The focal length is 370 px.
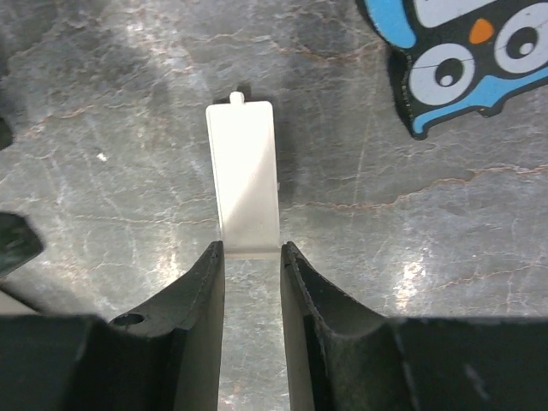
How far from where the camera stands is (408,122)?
0.388 feet

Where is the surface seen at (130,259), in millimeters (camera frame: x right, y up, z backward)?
(-71, -26, -179)

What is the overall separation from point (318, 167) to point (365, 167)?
0.059 feet

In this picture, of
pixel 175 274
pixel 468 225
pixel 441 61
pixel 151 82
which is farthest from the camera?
pixel 175 274

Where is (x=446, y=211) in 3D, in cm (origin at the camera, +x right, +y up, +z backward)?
(7.2, -0.2, -15.7)

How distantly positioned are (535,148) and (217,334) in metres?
0.132

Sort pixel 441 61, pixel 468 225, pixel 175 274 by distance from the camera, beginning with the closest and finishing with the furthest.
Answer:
1. pixel 441 61
2. pixel 468 225
3. pixel 175 274

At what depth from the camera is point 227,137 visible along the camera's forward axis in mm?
133

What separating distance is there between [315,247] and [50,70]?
0.127 m

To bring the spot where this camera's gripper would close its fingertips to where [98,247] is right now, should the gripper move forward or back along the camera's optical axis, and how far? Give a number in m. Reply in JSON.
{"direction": "forward", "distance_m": 0.027}

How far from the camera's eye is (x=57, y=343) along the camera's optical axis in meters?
0.032

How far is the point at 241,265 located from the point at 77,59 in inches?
4.34

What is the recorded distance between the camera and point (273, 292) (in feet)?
0.622

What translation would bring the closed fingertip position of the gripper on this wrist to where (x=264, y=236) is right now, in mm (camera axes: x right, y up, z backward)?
(4, 5, -1)

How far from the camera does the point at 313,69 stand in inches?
4.96

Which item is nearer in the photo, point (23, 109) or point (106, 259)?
point (23, 109)

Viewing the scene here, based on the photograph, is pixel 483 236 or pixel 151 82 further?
pixel 483 236

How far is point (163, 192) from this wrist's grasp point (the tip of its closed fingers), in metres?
0.046

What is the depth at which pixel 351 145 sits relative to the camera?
14.1cm

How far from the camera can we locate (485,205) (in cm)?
15.5

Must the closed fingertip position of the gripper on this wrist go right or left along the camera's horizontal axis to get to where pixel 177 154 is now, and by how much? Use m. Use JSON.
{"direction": "left", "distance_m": 0.030}

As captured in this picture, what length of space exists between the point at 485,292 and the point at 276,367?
12.5cm

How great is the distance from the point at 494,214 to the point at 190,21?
0.140 m

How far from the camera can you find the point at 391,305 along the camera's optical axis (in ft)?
0.629

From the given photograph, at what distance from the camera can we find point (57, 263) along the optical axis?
18.3 cm

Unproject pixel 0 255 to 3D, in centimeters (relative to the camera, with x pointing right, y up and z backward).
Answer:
(-6.8, -1.2, -8.8)
